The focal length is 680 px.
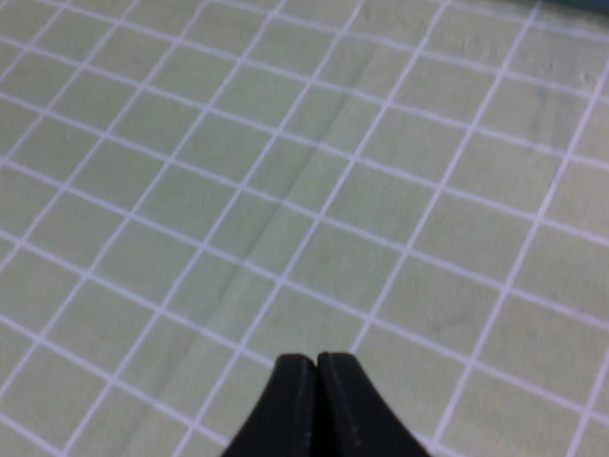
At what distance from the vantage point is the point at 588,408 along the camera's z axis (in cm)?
27.3

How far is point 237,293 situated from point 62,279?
96mm

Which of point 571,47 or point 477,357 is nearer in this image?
point 477,357

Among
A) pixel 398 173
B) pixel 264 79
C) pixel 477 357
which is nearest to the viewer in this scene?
pixel 477 357

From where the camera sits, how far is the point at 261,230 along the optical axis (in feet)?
1.117

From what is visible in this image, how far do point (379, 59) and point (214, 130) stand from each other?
0.100 metres

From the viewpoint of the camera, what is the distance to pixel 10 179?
390mm

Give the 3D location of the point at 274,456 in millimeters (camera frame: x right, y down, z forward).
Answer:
(-4, 27, 81)

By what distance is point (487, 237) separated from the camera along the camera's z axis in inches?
12.39

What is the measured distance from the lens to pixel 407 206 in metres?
0.330

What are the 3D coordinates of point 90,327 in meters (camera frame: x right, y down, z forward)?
(-0.106, 0.049, 0.335)

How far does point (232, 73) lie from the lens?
0.394 m

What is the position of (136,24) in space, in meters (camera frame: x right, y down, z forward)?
(-0.107, -0.130, 0.431)

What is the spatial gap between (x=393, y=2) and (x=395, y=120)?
0.084m

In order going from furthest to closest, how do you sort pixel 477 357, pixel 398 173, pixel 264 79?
pixel 264 79 → pixel 398 173 → pixel 477 357

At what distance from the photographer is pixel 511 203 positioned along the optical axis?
1.051 feet

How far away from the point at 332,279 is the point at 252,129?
0.336 ft

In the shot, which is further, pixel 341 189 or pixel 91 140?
pixel 91 140

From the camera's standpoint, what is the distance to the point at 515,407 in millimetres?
278

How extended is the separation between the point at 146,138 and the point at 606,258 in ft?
0.805

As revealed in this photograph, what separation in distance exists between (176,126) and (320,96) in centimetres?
8.3

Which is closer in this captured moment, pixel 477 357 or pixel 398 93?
pixel 477 357

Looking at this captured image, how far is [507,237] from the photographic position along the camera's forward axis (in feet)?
1.026
